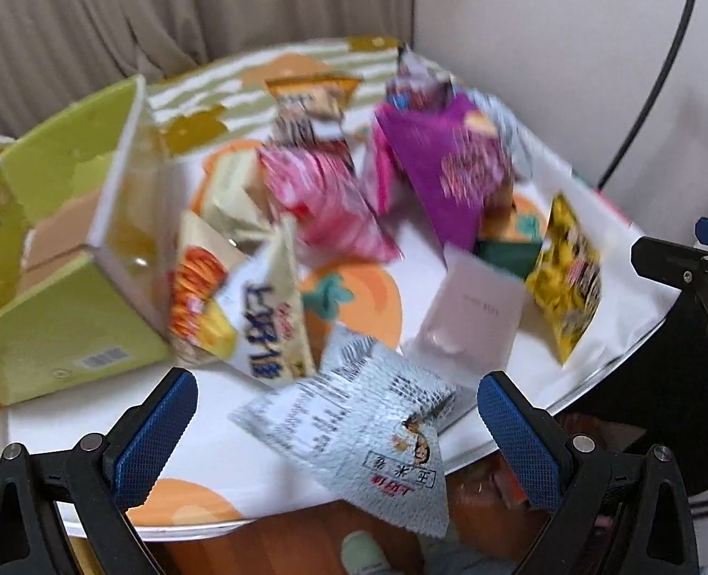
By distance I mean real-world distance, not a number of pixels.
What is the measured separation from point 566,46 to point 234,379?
3.264 feet

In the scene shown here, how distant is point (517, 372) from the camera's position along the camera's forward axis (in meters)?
0.222

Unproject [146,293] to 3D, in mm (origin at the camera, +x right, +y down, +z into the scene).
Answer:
(-150, 5, 207)

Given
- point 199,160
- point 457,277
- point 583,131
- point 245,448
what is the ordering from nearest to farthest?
point 245,448
point 457,277
point 199,160
point 583,131

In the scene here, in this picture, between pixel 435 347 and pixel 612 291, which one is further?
pixel 612 291

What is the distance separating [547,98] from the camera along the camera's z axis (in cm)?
71.4

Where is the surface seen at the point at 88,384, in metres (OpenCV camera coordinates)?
(-0.230, 0.087, 0.213)

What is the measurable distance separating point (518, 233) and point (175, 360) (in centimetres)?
32.8

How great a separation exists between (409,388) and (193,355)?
15.7 cm

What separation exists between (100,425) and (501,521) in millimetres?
912

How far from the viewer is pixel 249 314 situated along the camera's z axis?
0.572ft

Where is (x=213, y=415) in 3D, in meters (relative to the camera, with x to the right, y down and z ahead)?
(-0.099, 0.093, 0.211)

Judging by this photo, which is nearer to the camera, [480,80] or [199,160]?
[199,160]

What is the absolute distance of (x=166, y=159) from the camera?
14.04 inches

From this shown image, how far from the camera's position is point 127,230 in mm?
193

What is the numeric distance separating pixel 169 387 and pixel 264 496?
0.461 feet

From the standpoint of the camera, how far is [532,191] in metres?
0.327

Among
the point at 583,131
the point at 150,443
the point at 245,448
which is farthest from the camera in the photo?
the point at 583,131

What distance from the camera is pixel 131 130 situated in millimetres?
216

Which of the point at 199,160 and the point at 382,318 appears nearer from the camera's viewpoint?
the point at 382,318

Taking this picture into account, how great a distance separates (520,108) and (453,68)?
380mm

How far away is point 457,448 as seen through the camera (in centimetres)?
19.5

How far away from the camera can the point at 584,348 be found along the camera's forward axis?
0.736 ft
